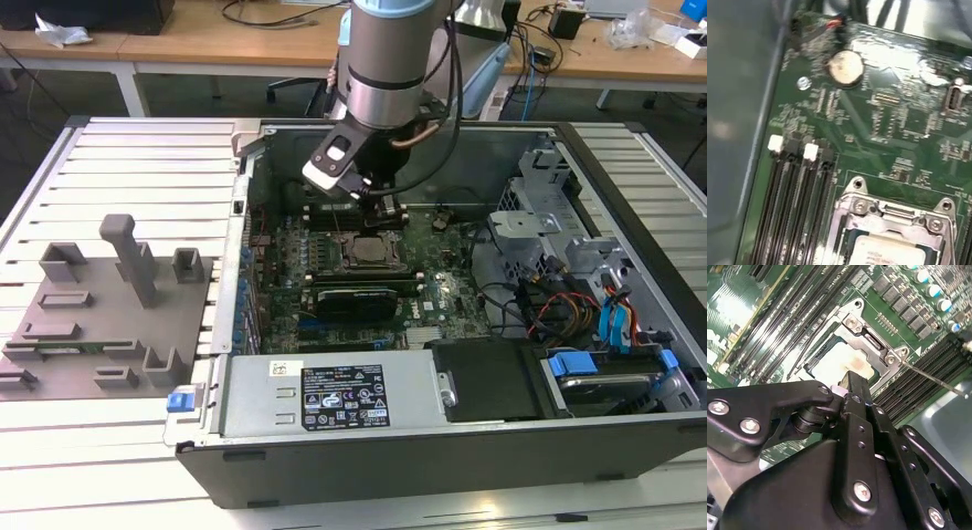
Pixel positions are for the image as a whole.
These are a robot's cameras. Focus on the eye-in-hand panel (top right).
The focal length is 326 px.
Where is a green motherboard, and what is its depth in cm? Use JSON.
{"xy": [919, 123], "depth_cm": 20.0}
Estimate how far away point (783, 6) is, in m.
0.19
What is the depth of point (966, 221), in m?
0.20
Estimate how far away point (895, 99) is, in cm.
20.0
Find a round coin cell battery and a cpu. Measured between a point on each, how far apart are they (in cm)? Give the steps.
Round coin cell battery: at (846, 67), depth ≈ 19.3 cm
Cpu: at (878, 258), depth ≈ 19.4 cm
Difference in the image plane ≈ 11.6 cm
Depth difference = 19.4 - 19.3 = 0.1 cm
Distance = √(difference in the image plane² + depth difference²) = √(11.6² + 0.1²) = 11.6 cm
